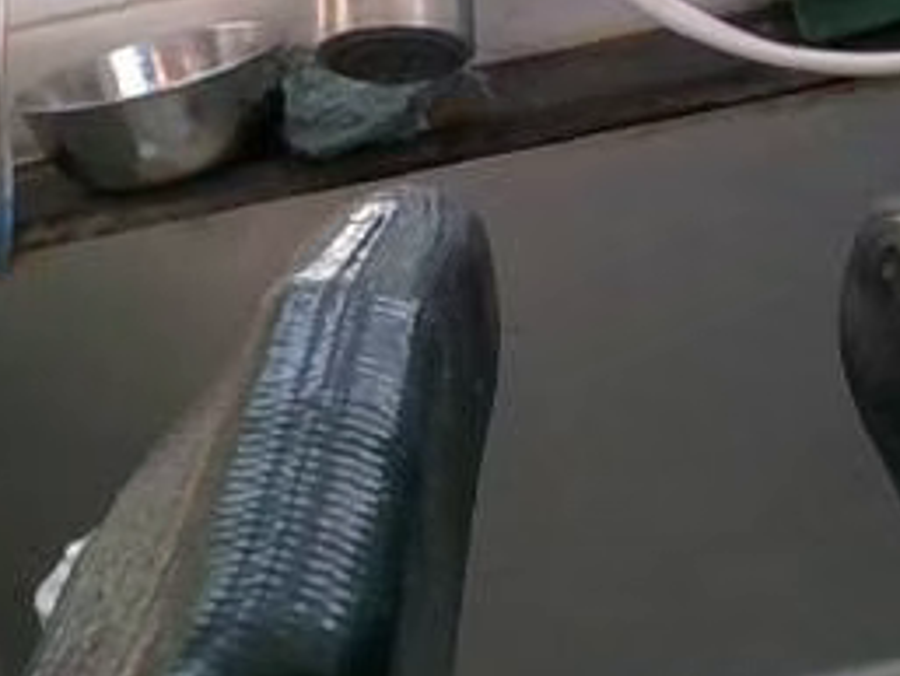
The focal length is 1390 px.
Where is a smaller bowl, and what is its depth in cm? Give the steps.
Location: (166, 110)
Edge pixels: (52, 153), (280, 64)
Size in the image = √((280 - 52)² + (153 - 64)²) = 245 px
True size ≈ 7.5 cm
Distance = focal length × true size / size in the image = 1390 × 7.5 / 245 = 42.6 cm
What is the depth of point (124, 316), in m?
0.426
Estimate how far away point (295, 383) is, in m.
0.068
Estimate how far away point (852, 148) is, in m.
0.433
